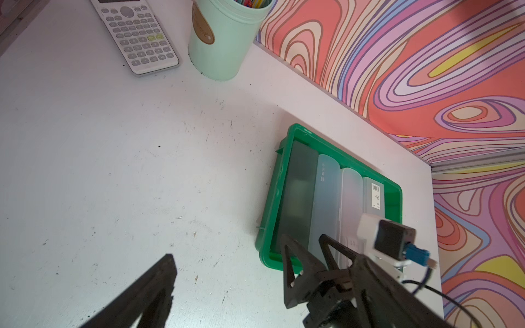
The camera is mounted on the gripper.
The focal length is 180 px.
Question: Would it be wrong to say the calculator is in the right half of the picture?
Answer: yes

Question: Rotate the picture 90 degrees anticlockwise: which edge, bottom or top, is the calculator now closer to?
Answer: bottom

